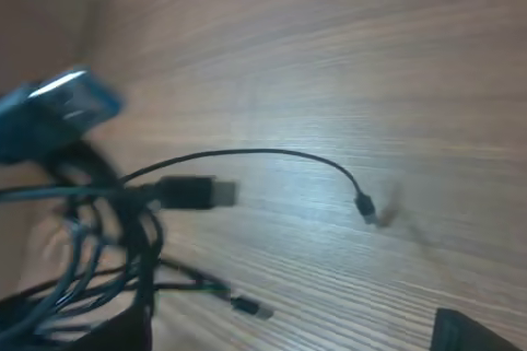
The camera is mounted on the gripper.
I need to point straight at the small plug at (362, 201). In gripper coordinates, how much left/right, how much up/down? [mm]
It's 64 mm right and 81 mm down in the gripper's frame.
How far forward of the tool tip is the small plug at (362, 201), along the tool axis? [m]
About 0.249 m, forward only.
